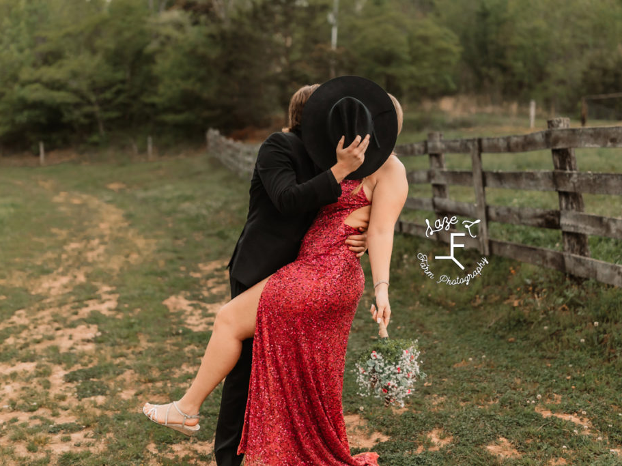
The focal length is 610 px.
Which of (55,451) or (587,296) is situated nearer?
(55,451)

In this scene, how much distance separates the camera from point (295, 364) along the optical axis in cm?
299

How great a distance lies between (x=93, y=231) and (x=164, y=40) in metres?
30.2

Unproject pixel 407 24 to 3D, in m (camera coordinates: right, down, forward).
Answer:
(6.15, -13.21, 38.63)

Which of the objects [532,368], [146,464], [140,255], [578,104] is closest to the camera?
[146,464]

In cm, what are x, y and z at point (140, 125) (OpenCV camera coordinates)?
(-1123, -712, 4049)

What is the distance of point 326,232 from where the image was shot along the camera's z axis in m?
2.99

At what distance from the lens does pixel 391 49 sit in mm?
36494

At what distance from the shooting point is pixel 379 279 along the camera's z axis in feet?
9.83

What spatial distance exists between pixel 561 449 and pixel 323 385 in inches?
63.7

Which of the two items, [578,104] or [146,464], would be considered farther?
[578,104]

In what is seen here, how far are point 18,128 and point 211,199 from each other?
27.9m

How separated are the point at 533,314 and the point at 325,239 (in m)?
3.33

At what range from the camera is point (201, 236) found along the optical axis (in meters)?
11.5

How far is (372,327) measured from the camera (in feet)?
21.2

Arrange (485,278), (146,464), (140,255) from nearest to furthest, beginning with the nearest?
1. (146,464)
2. (485,278)
3. (140,255)

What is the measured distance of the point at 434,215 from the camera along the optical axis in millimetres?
8740

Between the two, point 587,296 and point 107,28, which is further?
point 107,28

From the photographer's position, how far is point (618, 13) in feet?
126

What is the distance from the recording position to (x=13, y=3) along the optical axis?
133ft

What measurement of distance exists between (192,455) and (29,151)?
3922 cm

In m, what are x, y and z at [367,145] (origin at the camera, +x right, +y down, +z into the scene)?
(0.26, -0.39, 2.75)

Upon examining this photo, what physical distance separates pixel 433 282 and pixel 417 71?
32654 mm
